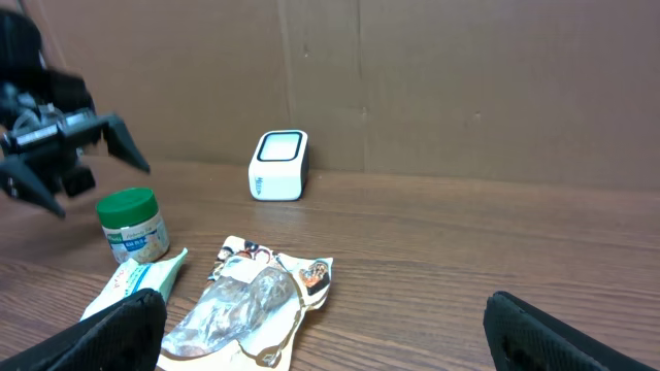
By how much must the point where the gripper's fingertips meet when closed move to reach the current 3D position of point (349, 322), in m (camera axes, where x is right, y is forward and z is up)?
(0.022, 0.231, -0.100)

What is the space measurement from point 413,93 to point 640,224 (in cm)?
36.4

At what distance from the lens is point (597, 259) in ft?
1.249

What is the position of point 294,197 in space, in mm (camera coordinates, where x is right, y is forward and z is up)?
(-55, 565, -22)

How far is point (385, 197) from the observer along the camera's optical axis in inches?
22.06

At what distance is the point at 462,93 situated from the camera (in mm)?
546

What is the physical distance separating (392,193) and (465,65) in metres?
0.235

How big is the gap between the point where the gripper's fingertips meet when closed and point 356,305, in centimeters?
26.7

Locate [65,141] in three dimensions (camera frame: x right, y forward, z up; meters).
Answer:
(-0.294, 0.373, 0.048)

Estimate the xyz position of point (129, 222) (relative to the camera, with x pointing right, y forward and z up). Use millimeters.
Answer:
(-236, 397, -45)

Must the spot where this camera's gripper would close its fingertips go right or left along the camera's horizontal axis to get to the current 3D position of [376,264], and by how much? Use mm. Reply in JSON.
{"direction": "right", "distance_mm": 60}

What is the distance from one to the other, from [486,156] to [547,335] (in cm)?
56.1

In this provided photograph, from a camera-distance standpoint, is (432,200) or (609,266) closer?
(609,266)

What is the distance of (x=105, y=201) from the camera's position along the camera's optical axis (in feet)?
1.378

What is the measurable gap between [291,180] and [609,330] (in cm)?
42.6

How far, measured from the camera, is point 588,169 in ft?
1.740

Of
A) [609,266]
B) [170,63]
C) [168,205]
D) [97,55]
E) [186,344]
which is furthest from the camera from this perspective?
[97,55]

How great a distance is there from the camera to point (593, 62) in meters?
0.472

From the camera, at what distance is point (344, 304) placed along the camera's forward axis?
34.7 centimetres

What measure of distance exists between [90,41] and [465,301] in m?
0.943

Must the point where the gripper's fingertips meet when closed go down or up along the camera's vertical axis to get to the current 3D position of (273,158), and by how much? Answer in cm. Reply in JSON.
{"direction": "up", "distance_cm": 7.9}

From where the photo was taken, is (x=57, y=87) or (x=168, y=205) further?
(x=168, y=205)

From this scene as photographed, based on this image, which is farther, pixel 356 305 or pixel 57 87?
pixel 57 87

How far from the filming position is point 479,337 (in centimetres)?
29.8

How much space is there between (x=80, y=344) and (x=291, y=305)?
0.906 feet

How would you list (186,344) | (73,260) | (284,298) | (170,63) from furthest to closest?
(170,63) → (73,260) → (284,298) → (186,344)

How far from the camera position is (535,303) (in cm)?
32.9
